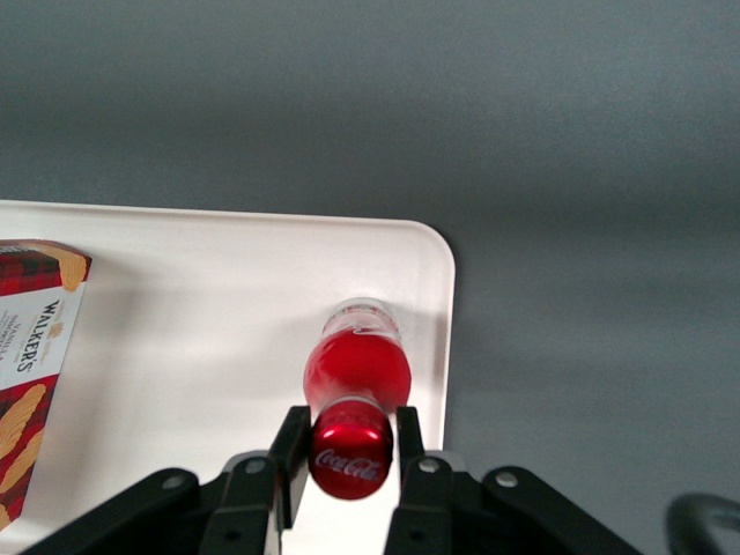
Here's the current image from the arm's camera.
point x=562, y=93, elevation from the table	0.000 m
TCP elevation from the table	0.163 m
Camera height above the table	0.313 m
